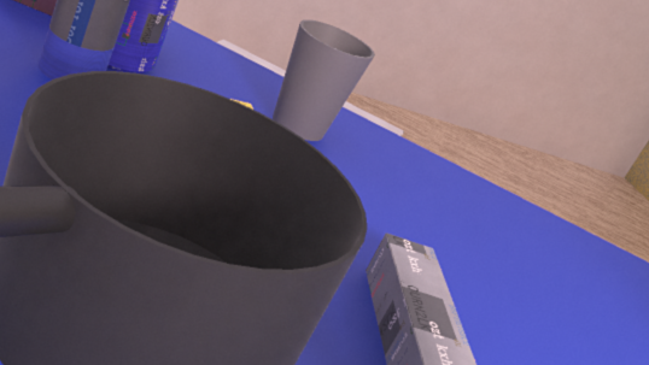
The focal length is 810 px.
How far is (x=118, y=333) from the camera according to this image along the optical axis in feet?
1.257

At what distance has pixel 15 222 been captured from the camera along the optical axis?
33.7 centimetres

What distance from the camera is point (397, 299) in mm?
578

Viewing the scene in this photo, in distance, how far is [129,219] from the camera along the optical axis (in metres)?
0.570

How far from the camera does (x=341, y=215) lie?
0.499m

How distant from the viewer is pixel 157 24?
77.7 cm

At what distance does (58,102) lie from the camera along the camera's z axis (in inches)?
18.48

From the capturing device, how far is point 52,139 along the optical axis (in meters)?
0.484
